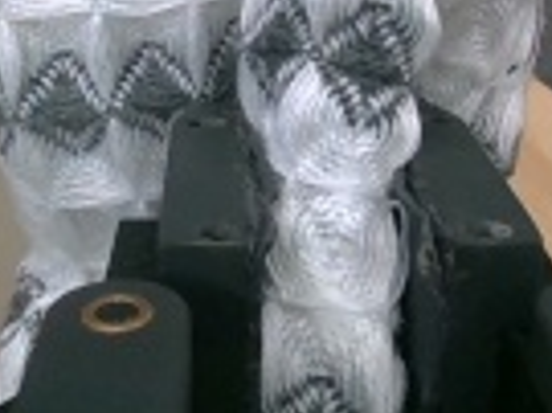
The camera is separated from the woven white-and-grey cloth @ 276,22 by 8 cm.
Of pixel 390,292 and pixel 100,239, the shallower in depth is pixel 390,292.
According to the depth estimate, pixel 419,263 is 8 cm from the camera.
